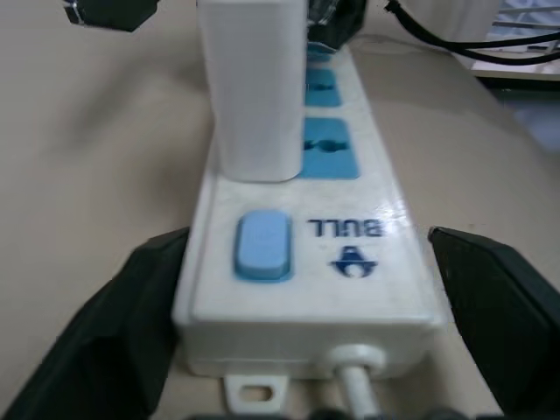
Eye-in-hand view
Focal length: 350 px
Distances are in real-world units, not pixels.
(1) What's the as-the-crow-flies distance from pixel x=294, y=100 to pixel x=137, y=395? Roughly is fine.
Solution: 7 cm
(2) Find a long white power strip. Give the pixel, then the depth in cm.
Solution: x=351, y=288, 8 cm
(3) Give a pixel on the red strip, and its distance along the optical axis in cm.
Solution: Not in frame
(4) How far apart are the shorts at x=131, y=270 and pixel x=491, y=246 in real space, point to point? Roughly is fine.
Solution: No shorts in view
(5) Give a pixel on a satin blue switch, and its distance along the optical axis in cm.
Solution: x=262, y=246, 8 cm
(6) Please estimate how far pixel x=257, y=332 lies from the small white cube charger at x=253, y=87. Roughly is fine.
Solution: 6 cm
